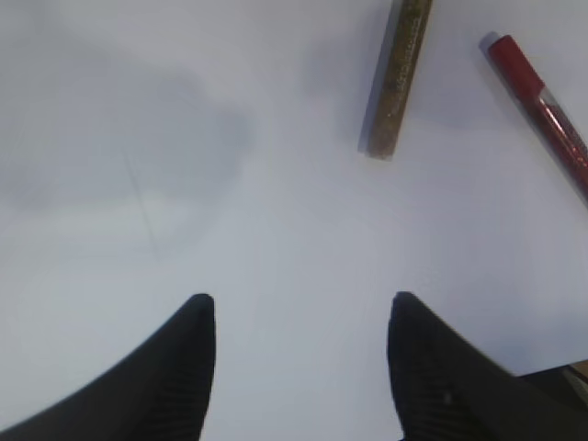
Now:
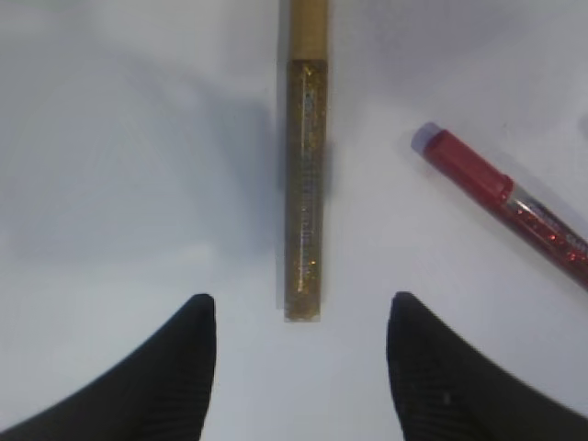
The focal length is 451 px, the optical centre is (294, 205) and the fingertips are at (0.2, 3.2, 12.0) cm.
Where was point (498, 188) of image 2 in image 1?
[533, 86]
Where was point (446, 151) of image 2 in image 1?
[502, 47]
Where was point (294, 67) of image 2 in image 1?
out of view
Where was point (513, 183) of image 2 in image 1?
[543, 86]
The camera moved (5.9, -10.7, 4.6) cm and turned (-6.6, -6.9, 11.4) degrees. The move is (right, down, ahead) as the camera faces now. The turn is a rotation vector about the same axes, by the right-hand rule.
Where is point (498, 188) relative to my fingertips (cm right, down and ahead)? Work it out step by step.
In image 1: (533, 86)
Lens distortion: small
Without the rotation = (533, 86) rotated by (6.6, 6.9, -11.4) degrees = (583, -40)
Parallax in y = -40 - 188 = -228 px
Pixels from centre = -40 - 205 = -245 px
Depth = (focal length · move down - pixels from centre · move ahead) / parallax = (451 · (-10.7) - (-245) · 4.6) / (-228) = (-4825.7 - (-1127)) / (-228) = -3698.7 / (-228) = 16.2 cm
Right of the camera = (x - centre x) · depth / focal length = (498 - 294) · 16.2 / 451 = 7.3 cm
Down from the camera = (y - centre y) · depth / focal length = (188 - 205) · 16.2 / 451 = -0.6 cm
From the fingertips = (right, down, depth) - fingertips = (7.3, -0.6, 16.2) - (0.2, 3.2, 12.0) = (7.1, -3.8, 4.2) cm
If I closed now, would that point be between the fingertips? no
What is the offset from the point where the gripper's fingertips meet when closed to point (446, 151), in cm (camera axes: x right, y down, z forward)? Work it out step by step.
In image 1: (502, 47)
Lens distortion: small
Without the rotation = (502, 47) rotated by (6.6, 6.9, -11.4) degrees = (540, -76)
Parallax in y = -76 - 151 = -227 px
Pixels from centre = -76 - 205 = -281 px
Depth = (focal length · move down - pixels from centre · move ahead) / parallax = (451 · (-10.7) - (-281) · 4.6) / (-227) = (-4825.7 - (-1292.6)) / (-227) = -3533.1 / (-227) = 15.6 cm
Right of the camera = (x - centre x) · depth / focal length = (446 - 294) · 15.6 / 451 = 5.3 cm
Down from the camera = (y - centre y) · depth / focal length = (151 - 205) · 15.6 / 451 = -1.9 cm
From the fingertips = (right, down, depth) - fingertips = (5.3, -1.9, 15.6) - (0.2, 3.2, 12.0) = (5.1, -5.1, 3.6) cm
If I closed now, would that point be between the fingertips? no
